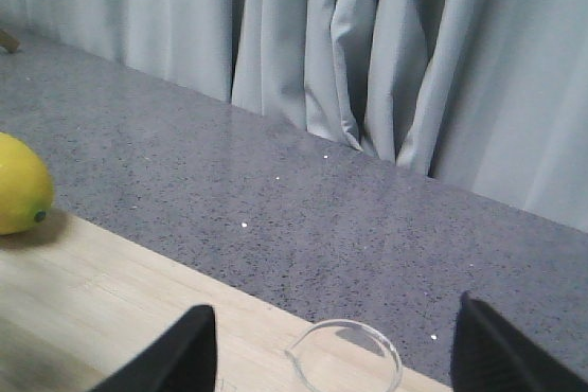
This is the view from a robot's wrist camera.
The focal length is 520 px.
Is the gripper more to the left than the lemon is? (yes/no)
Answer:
no
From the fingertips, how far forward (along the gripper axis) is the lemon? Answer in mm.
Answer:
217 millimeters
